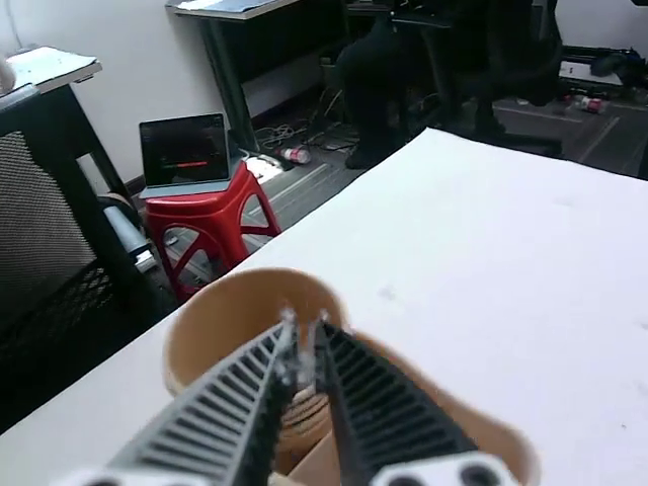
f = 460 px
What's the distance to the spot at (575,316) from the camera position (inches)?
Around 14 inches.
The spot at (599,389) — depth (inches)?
Around 12 inches.
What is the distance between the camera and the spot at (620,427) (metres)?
Around 0.30 metres.
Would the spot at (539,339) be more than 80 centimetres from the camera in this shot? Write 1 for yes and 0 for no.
0
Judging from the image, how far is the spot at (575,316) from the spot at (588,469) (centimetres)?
Around 11 centimetres.
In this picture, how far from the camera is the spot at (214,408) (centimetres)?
Around 9 centimetres.
